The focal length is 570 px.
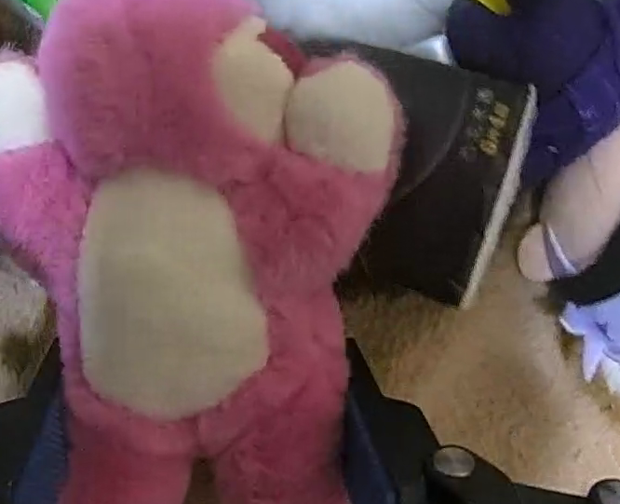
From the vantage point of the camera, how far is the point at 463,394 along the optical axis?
5.38 inches

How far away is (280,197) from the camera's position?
0.303 feet

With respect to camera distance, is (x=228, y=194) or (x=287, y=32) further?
(x=287, y=32)

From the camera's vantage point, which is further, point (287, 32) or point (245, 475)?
point (287, 32)

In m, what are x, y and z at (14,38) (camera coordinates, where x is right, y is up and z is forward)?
(-0.084, 0.061, 0.141)

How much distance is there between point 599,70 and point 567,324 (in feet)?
0.191

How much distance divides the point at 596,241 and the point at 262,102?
8.0cm

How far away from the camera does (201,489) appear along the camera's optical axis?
0.131m

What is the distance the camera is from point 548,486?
5.29 inches

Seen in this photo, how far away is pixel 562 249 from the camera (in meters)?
0.126

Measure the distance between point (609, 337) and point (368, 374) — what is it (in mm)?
63

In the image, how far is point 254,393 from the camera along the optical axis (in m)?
0.097

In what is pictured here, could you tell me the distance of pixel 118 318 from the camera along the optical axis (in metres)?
0.090

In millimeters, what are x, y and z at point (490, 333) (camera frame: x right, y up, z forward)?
(46, -21, 139)

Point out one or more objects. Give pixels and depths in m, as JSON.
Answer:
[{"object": "beige rug", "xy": [532, 426], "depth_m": 0.136}, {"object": "pink plush bear", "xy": [196, 183], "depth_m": 0.090}, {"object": "dark paper cup", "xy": [448, 194], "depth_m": 0.108}]

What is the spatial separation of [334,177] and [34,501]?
0.070 m

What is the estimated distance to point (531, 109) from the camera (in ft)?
0.354

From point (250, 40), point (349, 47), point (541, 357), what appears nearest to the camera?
point (250, 40)
